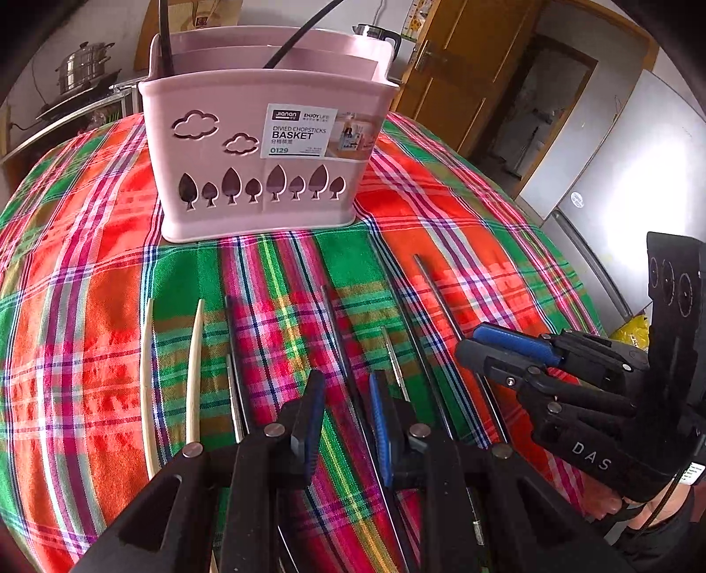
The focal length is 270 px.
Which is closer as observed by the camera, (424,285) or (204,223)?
(204,223)

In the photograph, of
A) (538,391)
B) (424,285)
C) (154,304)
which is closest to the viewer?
(538,391)

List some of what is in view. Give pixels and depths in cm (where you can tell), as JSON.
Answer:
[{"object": "steamer pot", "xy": [84, 73]}, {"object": "grey fridge", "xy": [625, 176]}, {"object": "pink divided basket", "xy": [264, 154], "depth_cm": 13.0}, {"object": "plaid tablecloth", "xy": [88, 309]}]

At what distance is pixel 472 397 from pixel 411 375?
0.141 feet

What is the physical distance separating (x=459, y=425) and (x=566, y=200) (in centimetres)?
99.3

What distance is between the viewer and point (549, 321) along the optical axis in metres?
0.206

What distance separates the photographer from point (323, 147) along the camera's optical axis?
0.455 feet

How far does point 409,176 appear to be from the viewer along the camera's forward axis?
10.72 inches

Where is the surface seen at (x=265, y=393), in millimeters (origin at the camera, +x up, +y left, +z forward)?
(-40, 39, 118)

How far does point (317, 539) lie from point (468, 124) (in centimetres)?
190.2

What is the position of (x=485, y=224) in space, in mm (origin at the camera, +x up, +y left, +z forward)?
(90, -144, 254)

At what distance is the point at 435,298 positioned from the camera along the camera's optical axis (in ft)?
0.585

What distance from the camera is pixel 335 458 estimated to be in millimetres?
110

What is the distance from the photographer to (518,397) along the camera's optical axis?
111 millimetres

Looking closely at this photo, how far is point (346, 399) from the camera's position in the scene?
0.414 feet

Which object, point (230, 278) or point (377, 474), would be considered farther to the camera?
point (230, 278)

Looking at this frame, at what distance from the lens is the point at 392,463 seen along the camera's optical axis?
0.068 meters

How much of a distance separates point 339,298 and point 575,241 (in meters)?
0.972
